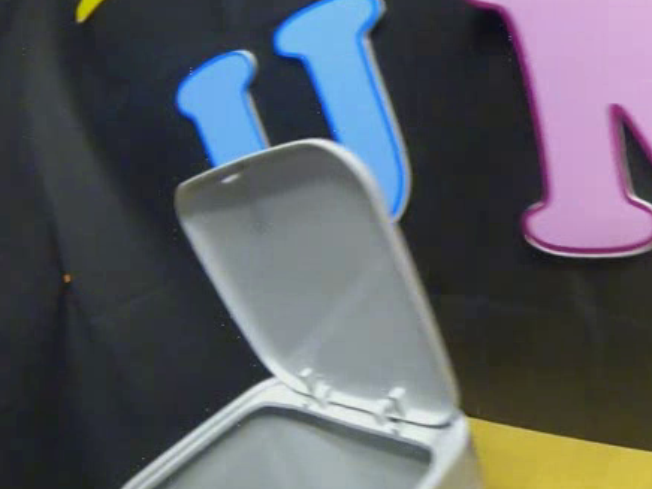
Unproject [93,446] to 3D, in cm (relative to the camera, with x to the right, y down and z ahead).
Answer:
(-62.6, 50.4, 99.7)

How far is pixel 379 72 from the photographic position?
43.1 cm

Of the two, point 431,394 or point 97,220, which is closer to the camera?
point 431,394

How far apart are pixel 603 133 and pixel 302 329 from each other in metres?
0.28

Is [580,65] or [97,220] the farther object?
[97,220]

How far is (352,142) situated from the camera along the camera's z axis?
1.594 feet

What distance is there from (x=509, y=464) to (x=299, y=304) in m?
0.43

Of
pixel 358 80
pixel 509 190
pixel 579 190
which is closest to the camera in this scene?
pixel 579 190

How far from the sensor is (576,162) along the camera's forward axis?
34.5cm

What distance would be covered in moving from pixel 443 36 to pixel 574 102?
0.13 m

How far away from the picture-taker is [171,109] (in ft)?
2.01

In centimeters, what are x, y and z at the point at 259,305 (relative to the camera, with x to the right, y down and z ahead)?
(-4.8, 4.7, 33.2)

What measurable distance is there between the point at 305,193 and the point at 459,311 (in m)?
0.34

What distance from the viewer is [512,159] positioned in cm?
38.6

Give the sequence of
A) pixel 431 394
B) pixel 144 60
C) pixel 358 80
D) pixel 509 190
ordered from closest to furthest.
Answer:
1. pixel 431 394
2. pixel 509 190
3. pixel 358 80
4. pixel 144 60

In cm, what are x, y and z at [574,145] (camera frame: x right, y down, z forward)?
(19.1, -9.9, 34.0)

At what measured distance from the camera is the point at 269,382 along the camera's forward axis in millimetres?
366

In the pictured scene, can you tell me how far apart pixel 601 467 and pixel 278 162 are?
54.3 cm

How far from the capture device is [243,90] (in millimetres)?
545

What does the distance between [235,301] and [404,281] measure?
0.16 metres

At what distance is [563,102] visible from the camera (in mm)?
330

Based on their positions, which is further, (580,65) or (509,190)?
(509,190)

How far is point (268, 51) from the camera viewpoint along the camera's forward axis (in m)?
0.50
